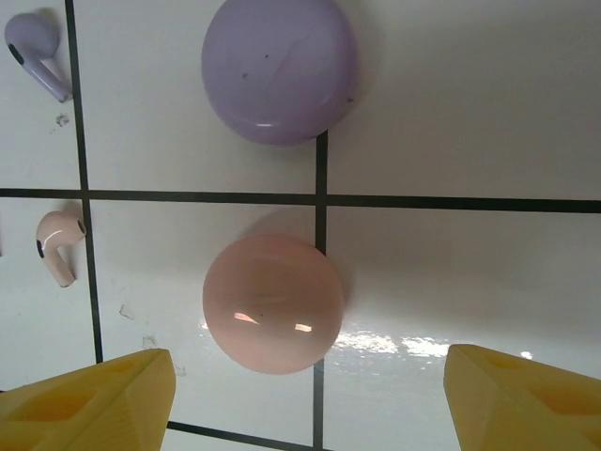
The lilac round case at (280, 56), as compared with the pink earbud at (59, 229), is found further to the right in the image.
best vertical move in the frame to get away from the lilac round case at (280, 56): down
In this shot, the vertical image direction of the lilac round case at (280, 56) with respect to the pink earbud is up.
